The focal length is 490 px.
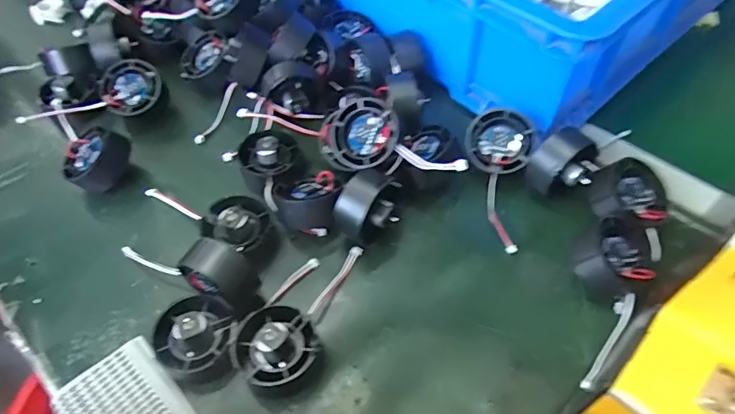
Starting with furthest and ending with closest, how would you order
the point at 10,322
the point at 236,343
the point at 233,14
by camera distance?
the point at 233,14
the point at 10,322
the point at 236,343

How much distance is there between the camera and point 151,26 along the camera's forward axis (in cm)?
51.8

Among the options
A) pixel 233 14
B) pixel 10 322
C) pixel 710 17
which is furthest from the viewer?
pixel 710 17

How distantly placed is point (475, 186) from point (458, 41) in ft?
0.42

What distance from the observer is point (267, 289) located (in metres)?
0.36

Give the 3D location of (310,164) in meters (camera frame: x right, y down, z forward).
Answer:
(-0.048, -0.036, 0.418)

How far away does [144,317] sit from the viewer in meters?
0.34

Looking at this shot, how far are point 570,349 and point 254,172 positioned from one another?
0.887 ft

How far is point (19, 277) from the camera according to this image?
366mm

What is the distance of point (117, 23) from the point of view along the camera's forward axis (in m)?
0.50

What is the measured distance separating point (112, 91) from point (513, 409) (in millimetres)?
426

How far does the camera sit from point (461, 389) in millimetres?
306

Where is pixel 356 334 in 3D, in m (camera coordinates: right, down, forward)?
(-0.007, 0.084, 0.326)

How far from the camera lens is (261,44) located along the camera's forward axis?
1.538 feet

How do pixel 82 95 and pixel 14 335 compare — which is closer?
pixel 14 335

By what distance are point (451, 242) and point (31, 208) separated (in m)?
0.35

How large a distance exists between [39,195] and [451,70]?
370 millimetres

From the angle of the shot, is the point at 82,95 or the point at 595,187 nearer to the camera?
the point at 595,187

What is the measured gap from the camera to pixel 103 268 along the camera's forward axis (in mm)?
373

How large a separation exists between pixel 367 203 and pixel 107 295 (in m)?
0.20

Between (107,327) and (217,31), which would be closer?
(107,327)

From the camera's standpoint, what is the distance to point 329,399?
304mm

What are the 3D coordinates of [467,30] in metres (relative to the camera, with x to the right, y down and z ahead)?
(0.082, -0.145, 0.407)
